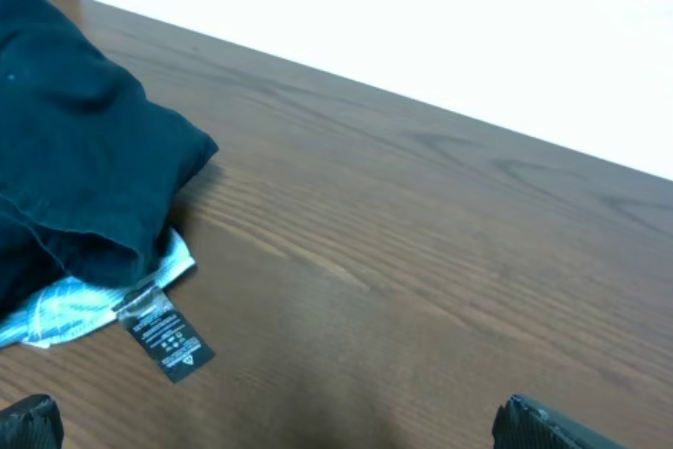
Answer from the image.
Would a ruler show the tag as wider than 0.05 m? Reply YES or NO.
NO
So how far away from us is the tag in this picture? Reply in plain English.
0.276 m from the camera.
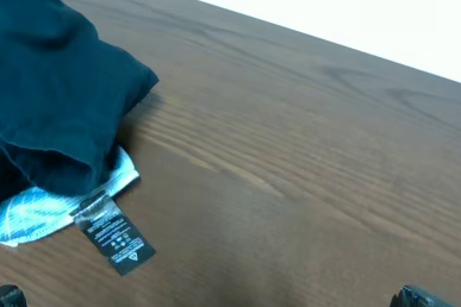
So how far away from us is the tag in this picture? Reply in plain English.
0.276 m from the camera.
